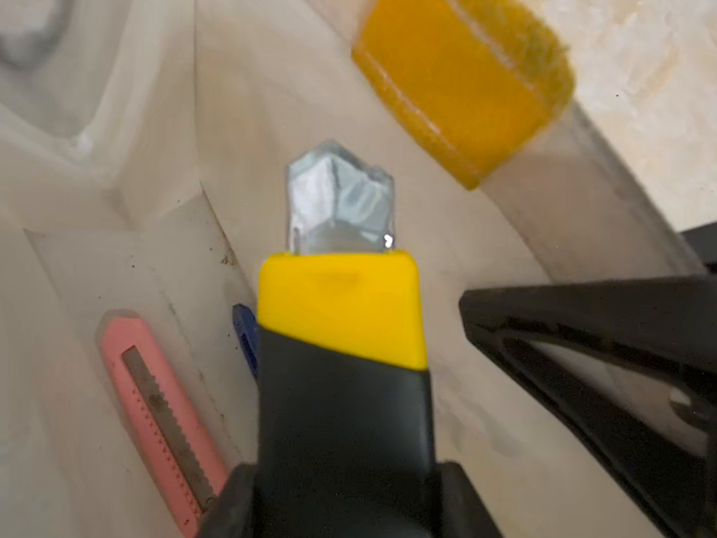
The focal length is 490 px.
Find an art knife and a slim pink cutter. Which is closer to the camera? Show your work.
Art knife: pixel (343, 321), depth ~ 8.5 cm
Slim pink cutter: pixel (162, 419), depth ~ 24.8 cm
Depths: 8.5 < 24.8
Answer: art knife
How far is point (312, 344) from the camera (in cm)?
8.4
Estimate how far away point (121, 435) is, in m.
0.244
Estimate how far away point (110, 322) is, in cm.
25.5
